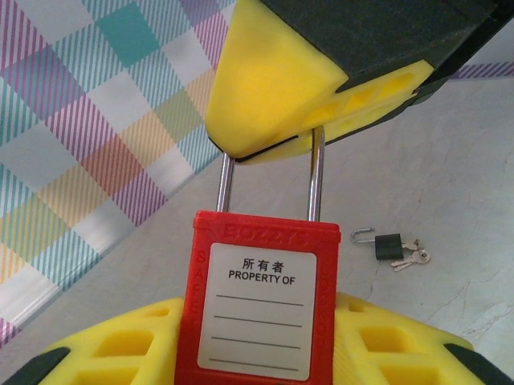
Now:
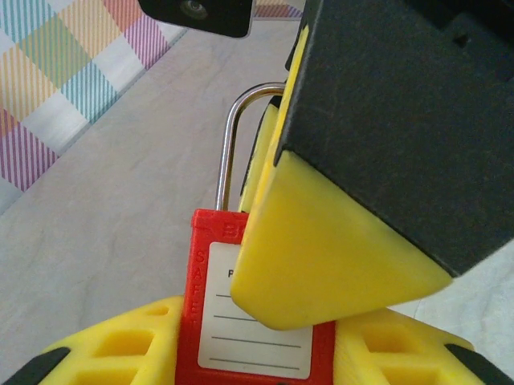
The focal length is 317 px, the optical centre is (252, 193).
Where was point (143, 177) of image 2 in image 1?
hidden
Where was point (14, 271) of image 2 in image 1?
[123, 291]
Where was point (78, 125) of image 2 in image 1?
[185, 175]
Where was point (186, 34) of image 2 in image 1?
hidden
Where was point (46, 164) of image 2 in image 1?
[157, 206]
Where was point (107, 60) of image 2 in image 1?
hidden
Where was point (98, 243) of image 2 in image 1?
hidden
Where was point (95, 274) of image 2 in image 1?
hidden
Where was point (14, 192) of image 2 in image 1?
[130, 226]
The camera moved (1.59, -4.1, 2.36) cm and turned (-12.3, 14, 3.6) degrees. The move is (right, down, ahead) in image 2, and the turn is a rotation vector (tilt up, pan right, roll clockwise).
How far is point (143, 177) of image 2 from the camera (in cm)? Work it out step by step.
In image 1: hidden, so can't triangulate
Depth ~ 47.7 cm
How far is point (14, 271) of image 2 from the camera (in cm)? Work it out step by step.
In image 1: (123, 291)
Lens distortion: small
With the camera's turn undone = (123, 291) rotated by (12.3, -14, -3.6) degrees = (35, 239)
Shift in y = 239 - 271 = -32 px
Pixels from centre = 239 - 193 = 46 px
Depth = (focal length * move down - pixels from centre * move ahead) / shift = (317 * (-4.1) - 46 * 2.36) / (-32) = (-1299.7 - 108.56) / (-32) = -1408.26 / (-32) = 44.0 cm
